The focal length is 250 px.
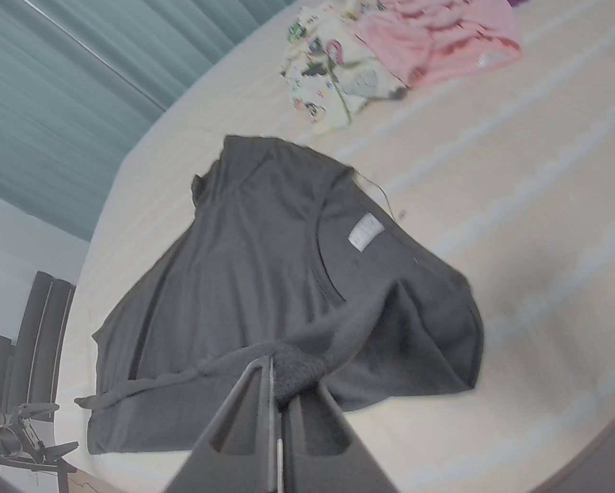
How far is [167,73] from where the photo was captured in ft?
3.733

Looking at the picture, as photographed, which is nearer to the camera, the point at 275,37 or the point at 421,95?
the point at 421,95

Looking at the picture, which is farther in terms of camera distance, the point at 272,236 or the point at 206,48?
the point at 206,48

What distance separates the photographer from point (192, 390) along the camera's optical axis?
235mm

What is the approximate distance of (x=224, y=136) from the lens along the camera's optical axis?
0.465 metres

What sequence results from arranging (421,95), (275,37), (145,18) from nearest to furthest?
(421,95) < (275,37) < (145,18)

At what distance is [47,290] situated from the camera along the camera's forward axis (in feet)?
4.501

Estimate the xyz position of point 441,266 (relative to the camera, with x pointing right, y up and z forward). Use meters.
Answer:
(0.101, -0.015, 0.178)

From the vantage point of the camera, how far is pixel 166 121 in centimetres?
92.6

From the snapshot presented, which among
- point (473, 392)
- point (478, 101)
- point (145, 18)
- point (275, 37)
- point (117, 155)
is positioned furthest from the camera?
point (117, 155)

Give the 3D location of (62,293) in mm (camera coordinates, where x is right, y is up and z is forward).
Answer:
(-2059, -441, 1482)

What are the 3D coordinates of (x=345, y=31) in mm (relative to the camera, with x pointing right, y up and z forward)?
(60, 282, 262)

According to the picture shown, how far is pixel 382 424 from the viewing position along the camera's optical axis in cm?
15.3

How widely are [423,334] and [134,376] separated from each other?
0.390 metres

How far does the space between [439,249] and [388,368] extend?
97 millimetres

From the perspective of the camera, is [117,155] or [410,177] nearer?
[410,177]

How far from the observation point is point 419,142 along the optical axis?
23.4 cm

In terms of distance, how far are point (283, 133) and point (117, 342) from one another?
0.466m

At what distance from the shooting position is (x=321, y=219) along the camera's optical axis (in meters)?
0.253

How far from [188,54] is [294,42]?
1.267 metres

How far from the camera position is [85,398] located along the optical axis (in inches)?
12.92

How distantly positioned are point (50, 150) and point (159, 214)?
1771mm

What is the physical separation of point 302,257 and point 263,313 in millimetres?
68
